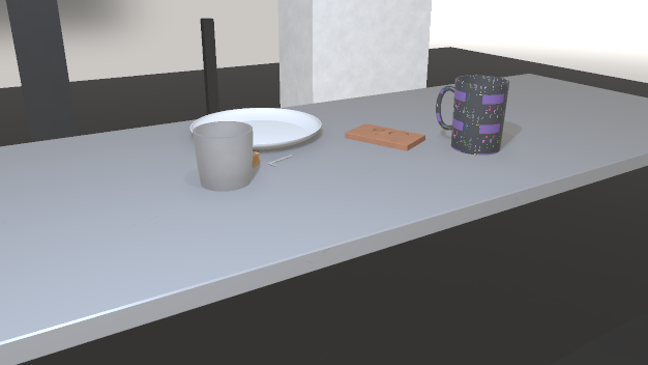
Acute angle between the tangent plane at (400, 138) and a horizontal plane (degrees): 3
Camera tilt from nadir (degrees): 68
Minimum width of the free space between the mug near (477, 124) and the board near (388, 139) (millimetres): 35
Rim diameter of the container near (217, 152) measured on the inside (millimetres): 86
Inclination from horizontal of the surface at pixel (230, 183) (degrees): 84
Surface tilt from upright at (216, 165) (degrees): 4
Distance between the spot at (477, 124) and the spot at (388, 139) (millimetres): 174
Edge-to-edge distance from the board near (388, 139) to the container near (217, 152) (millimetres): 270
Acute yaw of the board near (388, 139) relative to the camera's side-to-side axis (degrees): 35
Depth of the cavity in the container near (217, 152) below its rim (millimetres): 85
